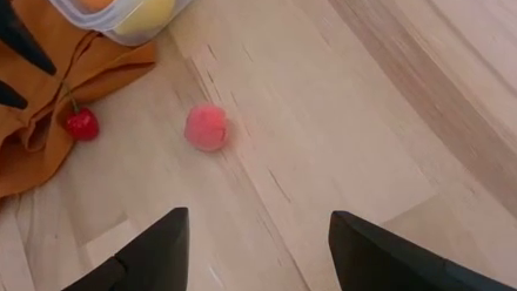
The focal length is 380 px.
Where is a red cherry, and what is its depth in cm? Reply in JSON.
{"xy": [84, 129], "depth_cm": 29.0}
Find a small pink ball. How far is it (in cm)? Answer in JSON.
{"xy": [206, 128], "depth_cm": 25.2}
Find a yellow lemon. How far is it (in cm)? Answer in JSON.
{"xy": [148, 18], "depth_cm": 28.4}
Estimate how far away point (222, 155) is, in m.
0.269
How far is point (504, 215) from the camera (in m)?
0.210
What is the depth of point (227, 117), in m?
0.275
